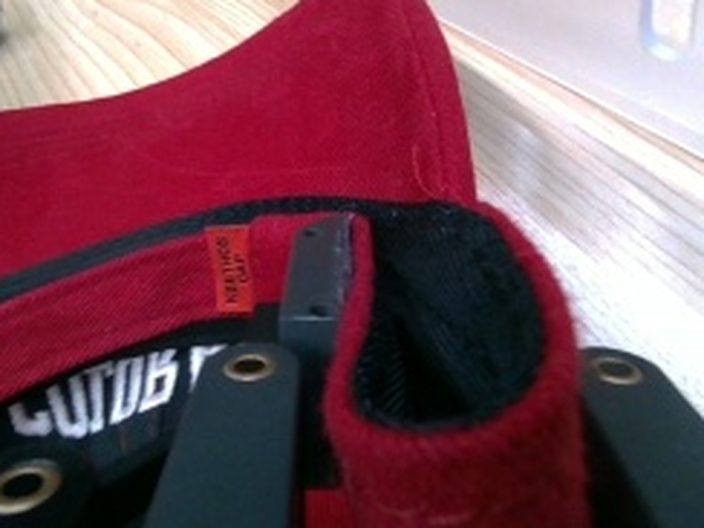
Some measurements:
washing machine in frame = no
far object the spot at pixel (154, 203) vs the spot at pixel (56, 56) = spot at pixel (56, 56)
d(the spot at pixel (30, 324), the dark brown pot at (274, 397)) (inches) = dark brown pot not visible
red fabric baseball cap pixel = (168, 177)
